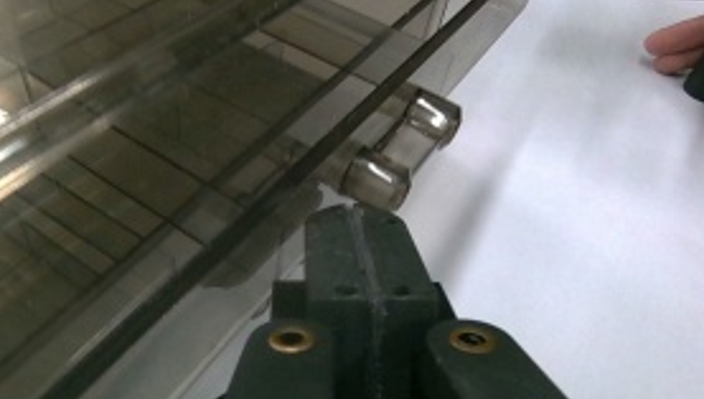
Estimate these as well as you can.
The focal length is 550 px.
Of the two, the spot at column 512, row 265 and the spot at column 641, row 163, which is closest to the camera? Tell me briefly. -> The spot at column 512, row 265, I think.
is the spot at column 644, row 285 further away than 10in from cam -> no
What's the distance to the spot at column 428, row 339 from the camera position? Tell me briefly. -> Roughly 2.8in from the viewpoint.
